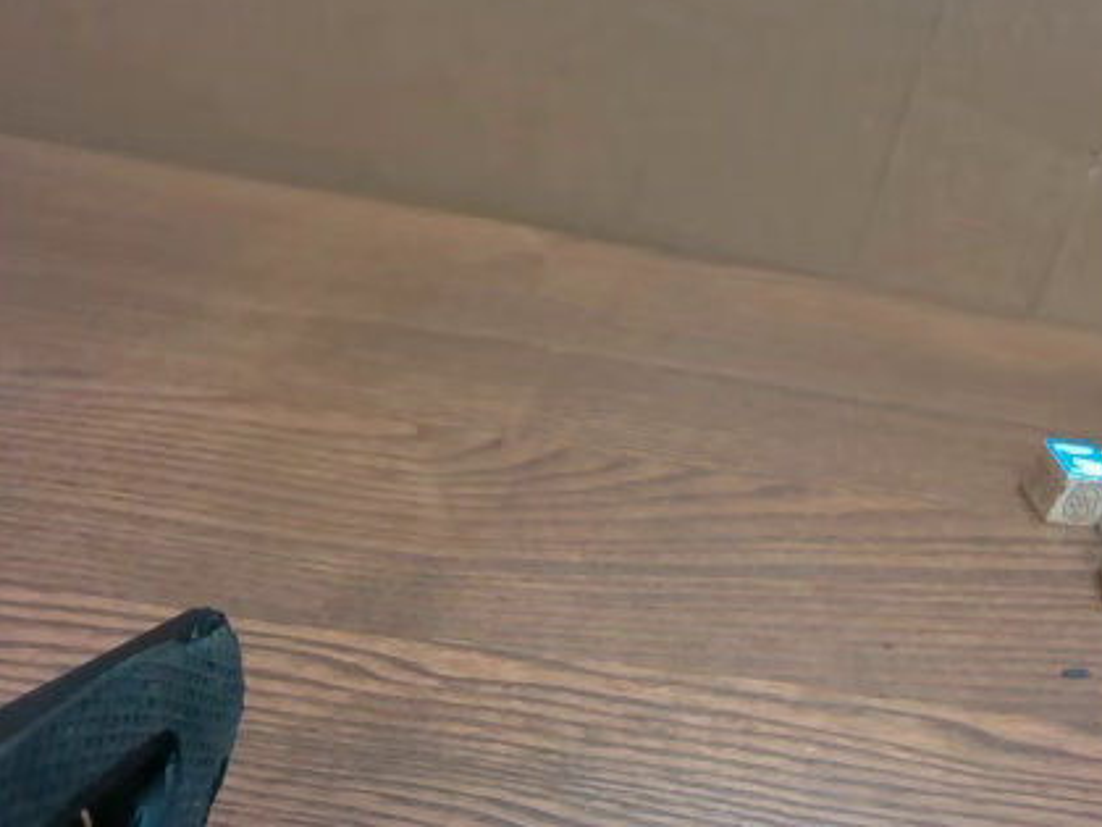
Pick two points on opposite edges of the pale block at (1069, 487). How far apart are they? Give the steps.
Real size ≈ 4.2 cm
Endpoints: (1069, 439), (1069, 523)
Size in pixels = 523 - 439 = 84 px
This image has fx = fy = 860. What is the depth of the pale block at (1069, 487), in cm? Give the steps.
Depth = focal length * real size / size in pixels = 860 * 4.2 / 84 = 43.0 cm
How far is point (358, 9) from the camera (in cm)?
55.5
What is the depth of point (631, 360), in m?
0.480
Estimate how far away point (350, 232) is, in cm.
55.3
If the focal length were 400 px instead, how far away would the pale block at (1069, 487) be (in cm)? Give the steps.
Depth = focal length * real size / size in pixels = 400 * 4.2 / 84 = 20.0 cm
